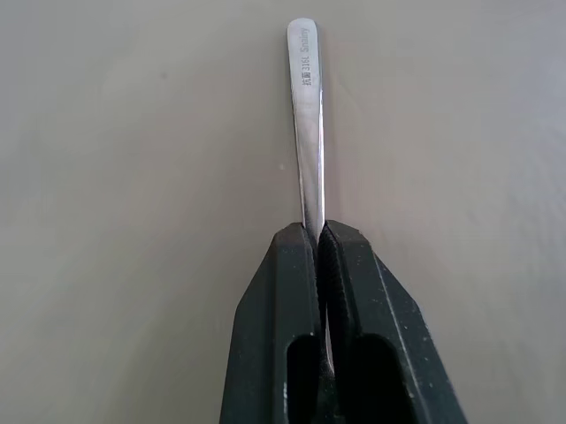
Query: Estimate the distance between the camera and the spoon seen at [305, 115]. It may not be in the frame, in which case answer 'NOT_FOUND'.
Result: It's about 4 in away.
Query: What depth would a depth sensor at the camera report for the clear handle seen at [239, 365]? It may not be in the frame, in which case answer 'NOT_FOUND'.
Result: NOT_FOUND
